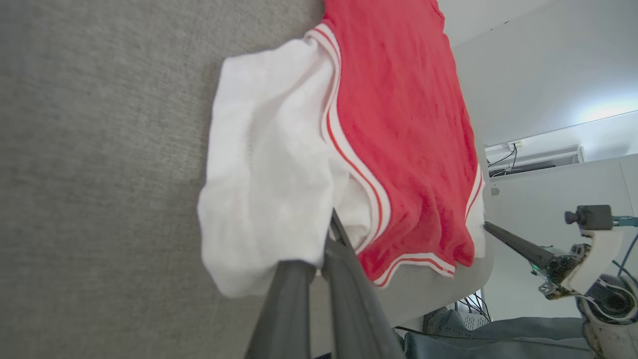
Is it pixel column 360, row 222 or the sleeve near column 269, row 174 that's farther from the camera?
Pixel column 360, row 222
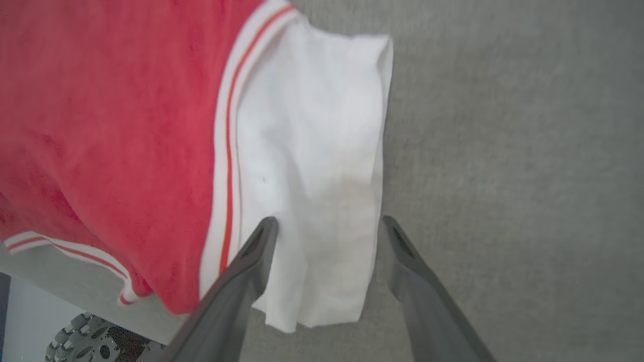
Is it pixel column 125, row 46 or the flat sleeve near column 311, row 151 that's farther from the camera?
Pixel column 125, row 46
